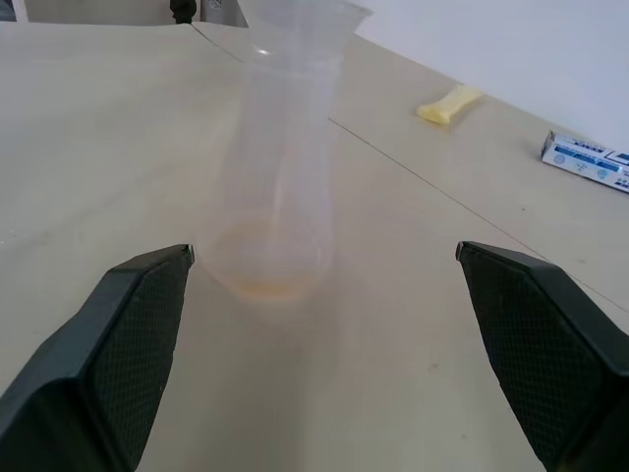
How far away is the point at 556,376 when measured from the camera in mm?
64

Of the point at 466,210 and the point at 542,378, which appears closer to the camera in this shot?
the point at 542,378

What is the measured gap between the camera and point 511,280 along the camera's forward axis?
0.077 metres

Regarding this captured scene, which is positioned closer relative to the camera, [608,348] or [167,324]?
[608,348]

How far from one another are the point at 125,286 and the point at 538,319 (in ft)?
0.243

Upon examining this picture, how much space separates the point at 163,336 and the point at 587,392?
0.075 meters

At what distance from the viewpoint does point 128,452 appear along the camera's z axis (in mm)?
64

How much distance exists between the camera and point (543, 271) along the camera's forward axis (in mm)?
73

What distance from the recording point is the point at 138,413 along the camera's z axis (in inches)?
2.65

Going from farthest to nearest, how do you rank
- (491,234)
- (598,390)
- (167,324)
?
(491,234)
(167,324)
(598,390)

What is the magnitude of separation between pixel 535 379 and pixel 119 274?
0.260ft

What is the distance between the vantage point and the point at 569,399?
62 mm

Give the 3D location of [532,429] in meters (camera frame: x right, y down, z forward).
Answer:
(0.041, 0.036, 0.071)

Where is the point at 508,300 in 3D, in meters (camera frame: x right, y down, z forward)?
(0.040, 0.013, 0.078)

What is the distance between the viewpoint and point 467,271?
0.325 ft

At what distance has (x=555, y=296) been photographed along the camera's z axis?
0.220ft

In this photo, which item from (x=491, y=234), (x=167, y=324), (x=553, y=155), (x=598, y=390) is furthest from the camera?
(x=553, y=155)

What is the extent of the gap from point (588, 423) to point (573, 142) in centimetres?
57.9

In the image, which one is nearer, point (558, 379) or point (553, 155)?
point (558, 379)

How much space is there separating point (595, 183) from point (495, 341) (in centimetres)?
56.4

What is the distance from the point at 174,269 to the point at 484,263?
0.071 metres

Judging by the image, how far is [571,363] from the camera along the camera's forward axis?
6.1 centimetres

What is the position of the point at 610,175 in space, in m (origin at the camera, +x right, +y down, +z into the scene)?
(0.400, -0.081, 0.508)
